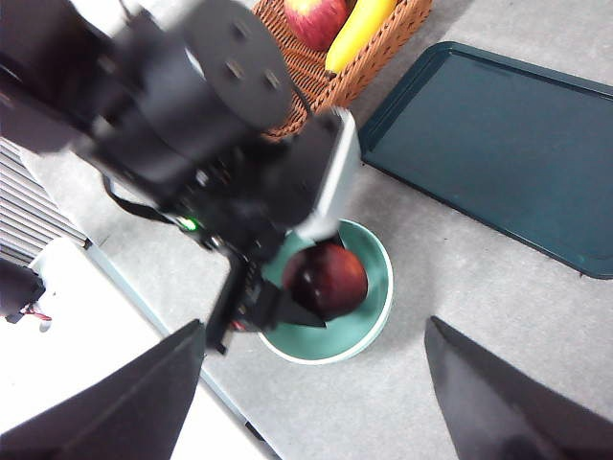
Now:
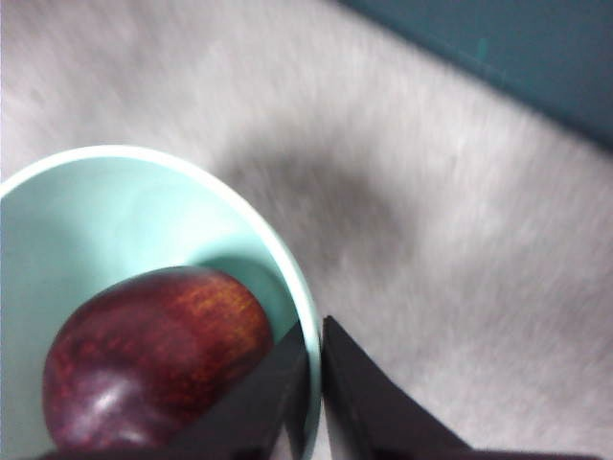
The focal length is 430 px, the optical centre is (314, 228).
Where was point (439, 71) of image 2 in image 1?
[439, 203]
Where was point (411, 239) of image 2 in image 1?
[426, 268]
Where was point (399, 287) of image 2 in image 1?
[421, 288]
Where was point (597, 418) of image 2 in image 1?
[506, 343]
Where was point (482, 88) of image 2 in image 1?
[457, 210]
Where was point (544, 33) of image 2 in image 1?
[481, 190]
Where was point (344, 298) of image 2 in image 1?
[395, 293]
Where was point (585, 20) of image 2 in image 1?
[497, 186]
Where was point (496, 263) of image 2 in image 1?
[462, 278]
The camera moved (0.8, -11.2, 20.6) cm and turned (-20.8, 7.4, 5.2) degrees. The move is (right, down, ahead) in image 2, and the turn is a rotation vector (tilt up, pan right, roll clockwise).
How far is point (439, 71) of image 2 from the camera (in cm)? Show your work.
Same point in image 1: (439, 203)
Lens distortion: small
Corrected for the turn = (439, 203) rotated by (20.8, -7.4, -5.2) degrees = (379, 29)
Parallax in x = 379 - 439 = -60 px
Pixels from centre = 379 - 314 = 65 px
Depth = (focal length * move right - pixels from centre * move ahead) / parallax = (430 * 0.8 - 65 * 20.6) / (-60) = (344 - 1339) / (-60) = -995 / (-60) = 16.6 cm
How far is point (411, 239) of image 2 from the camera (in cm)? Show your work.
Same point in image 1: (426, 268)
Lens distortion: small
Corrected for the turn = (426, 268) rotated by (20.8, -7.4, -5.2) degrees = (367, 102)
Parallax in y = 102 - 239 = -137 px
Pixels from centre = 102 - 228 = -126 px
Depth = (focal length * move down - pixels from centre * move ahead) / parallax = (430 * (-11.2) - (-126) * 20.6) / (-137) = (-4816 - (-2595.6)) / (-137) = -2220.4 / (-137) = 16.2 cm
